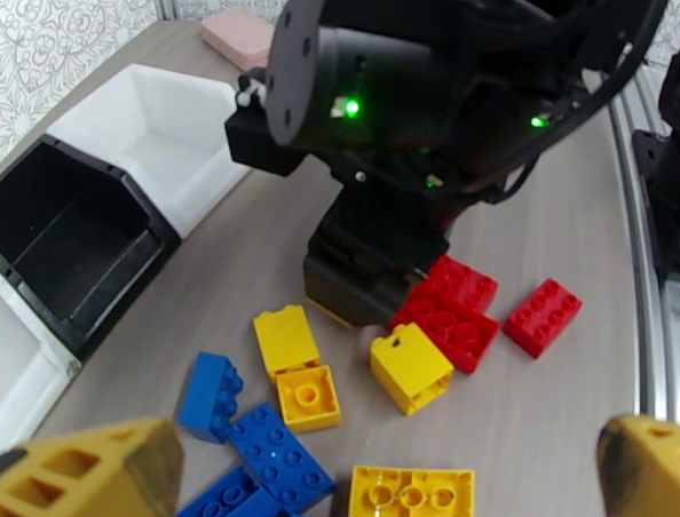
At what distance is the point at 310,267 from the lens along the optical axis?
0.26 meters

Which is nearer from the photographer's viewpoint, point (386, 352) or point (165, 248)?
point (386, 352)

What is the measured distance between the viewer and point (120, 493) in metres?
0.07

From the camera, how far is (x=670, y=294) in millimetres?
304

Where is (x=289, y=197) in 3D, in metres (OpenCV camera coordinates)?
(-0.042, -0.051, 0.395)

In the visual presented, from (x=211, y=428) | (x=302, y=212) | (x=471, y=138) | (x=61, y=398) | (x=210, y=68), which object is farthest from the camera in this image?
(x=210, y=68)

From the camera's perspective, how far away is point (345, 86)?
0.450 ft

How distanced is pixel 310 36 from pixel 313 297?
17.5cm

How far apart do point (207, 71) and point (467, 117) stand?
1.529ft

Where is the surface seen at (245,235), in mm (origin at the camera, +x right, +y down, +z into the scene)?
(-74, -18, 372)

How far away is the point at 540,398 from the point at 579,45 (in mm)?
215

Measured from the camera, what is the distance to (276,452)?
246mm

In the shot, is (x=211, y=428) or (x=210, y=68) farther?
(x=210, y=68)

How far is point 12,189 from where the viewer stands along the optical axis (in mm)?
339

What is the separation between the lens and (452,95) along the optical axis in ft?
0.50

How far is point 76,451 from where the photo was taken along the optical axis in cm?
7.6

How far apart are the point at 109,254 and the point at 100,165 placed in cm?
8.1

